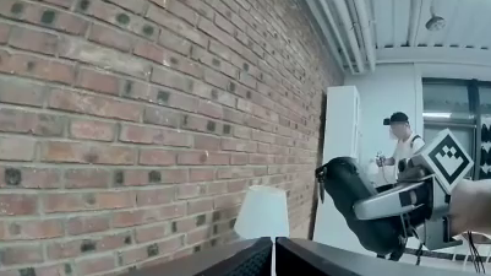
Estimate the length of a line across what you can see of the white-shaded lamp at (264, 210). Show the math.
Actual span ≈ 17.8 cm
Opposite edges: (239, 212), (287, 210)
Apparent span = √((287 − 239)² + (212 − 210)²) = 48 px
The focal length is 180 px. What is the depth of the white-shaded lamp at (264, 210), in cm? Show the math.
Depth = focal length × actual span ÷ apparent span = 180 × 17.8 ÷ 48 = 66.8 cm
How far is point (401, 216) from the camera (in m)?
0.226
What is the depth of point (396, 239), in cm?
21.7
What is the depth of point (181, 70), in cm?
54.6
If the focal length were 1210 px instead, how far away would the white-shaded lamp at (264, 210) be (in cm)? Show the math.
Depth = focal length × actual span ÷ apparent span = 1210 × 17.8 ÷ 48 = 448.7 cm
